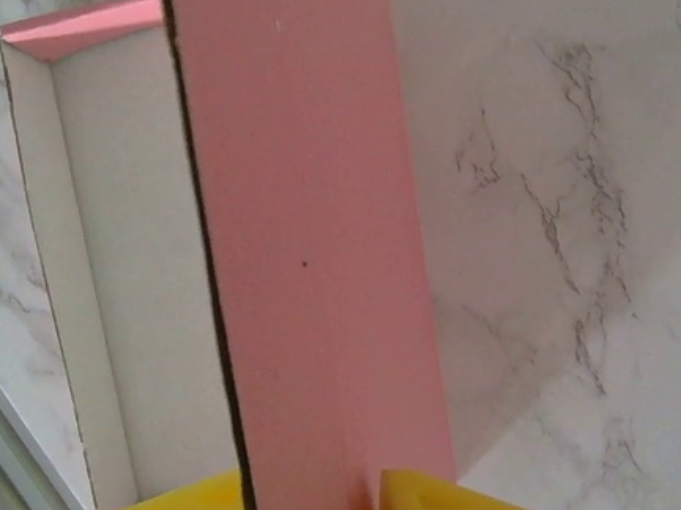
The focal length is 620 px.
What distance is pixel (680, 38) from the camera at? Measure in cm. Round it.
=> 21 centimetres
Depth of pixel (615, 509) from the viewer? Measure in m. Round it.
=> 0.23 metres
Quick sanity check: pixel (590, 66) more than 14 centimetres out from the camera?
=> Yep
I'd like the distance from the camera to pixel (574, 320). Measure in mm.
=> 227 millimetres
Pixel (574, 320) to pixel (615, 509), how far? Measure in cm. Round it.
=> 7 centimetres
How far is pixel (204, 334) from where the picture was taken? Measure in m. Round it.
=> 0.24 metres
